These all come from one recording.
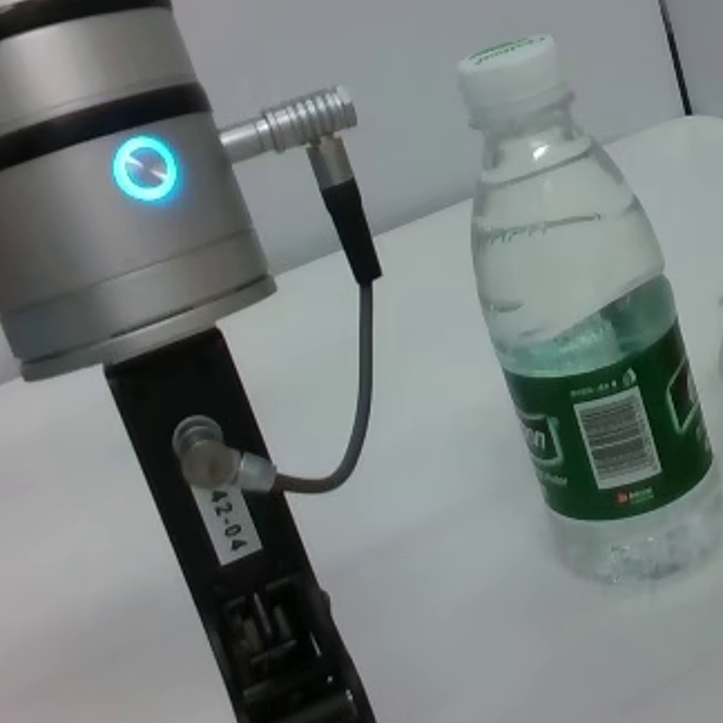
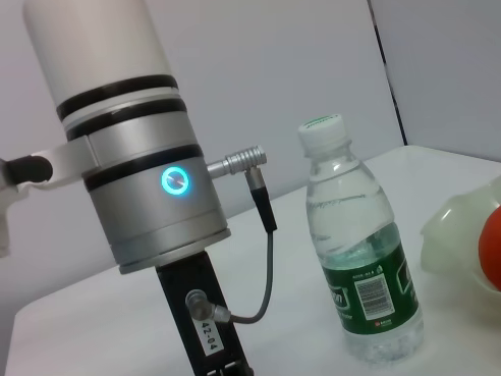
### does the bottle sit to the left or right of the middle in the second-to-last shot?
right

